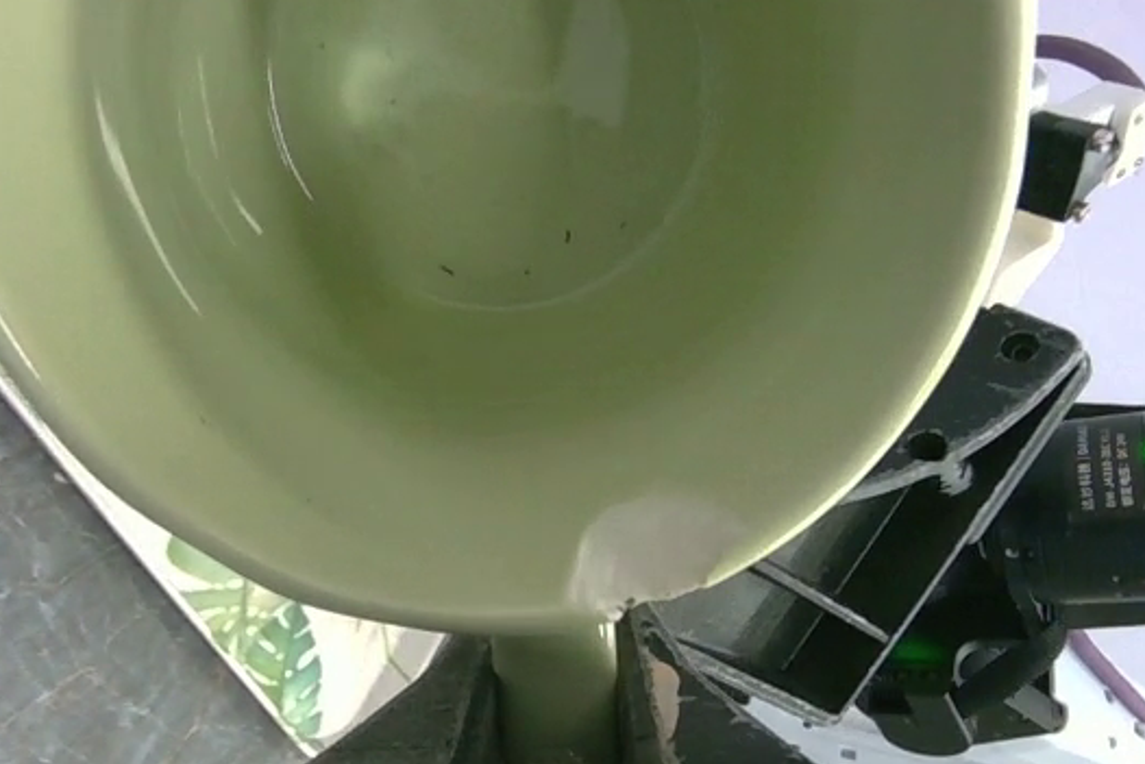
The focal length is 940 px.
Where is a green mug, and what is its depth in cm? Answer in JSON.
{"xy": [473, 262], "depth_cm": 14.0}
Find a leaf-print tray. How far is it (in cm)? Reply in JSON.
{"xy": [318, 662], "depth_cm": 44.8}
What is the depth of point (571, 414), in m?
0.13
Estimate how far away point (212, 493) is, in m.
0.10
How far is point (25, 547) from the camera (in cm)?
32.3
